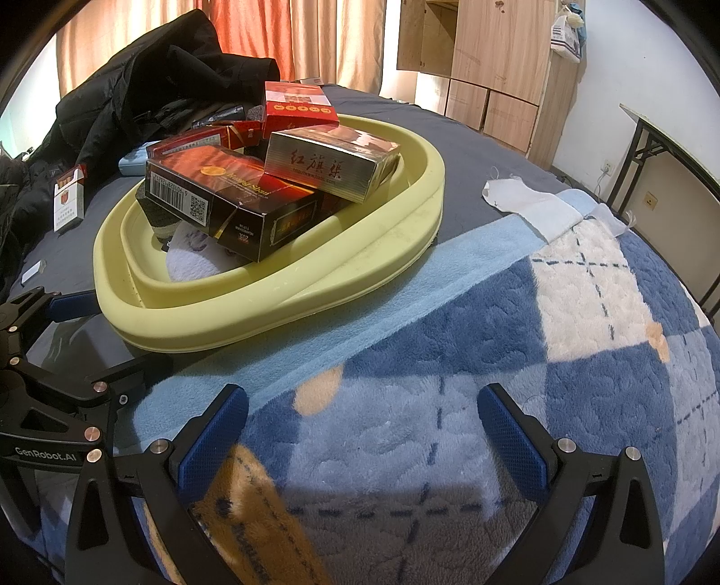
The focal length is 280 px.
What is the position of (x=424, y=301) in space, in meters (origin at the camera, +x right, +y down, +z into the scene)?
(0.034, -0.004, 0.152)

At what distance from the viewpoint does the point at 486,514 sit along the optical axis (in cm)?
8.7

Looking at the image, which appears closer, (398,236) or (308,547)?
(308,547)

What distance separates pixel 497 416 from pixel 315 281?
9.1cm

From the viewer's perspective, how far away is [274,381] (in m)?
0.127

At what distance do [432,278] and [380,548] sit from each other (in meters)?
0.140

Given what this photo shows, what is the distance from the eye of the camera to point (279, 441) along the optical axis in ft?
0.360

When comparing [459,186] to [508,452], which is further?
[459,186]

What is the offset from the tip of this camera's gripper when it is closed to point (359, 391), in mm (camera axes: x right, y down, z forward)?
(-1, 1, -5)

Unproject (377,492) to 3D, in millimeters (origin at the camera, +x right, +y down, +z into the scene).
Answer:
(7, 74, 97)

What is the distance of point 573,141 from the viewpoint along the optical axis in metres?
1.180

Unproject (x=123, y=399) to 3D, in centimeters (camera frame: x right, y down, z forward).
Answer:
(-12.1, 4.6, 10.3)

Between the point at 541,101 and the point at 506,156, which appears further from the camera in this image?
the point at 541,101

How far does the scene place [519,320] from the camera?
0.145 meters

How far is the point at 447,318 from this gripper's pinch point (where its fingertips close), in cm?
5.8

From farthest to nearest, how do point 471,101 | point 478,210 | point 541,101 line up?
point 471,101 → point 541,101 → point 478,210

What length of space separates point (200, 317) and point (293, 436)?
0.063 meters

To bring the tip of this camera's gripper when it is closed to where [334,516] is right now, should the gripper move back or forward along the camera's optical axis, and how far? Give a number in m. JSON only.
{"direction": "back", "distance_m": 0.039}

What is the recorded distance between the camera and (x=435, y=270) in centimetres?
16.3

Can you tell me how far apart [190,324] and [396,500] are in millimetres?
108

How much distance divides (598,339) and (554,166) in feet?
6.532

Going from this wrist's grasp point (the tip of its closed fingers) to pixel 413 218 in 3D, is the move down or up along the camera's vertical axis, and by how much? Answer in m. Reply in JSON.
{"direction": "up", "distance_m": 0.082}

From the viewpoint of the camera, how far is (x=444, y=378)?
0.129 metres

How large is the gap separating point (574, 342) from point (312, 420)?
153 mm

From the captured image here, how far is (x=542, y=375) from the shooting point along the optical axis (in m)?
0.125

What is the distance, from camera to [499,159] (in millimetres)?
265

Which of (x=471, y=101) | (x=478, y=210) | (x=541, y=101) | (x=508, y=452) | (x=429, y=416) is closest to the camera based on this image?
(x=508, y=452)
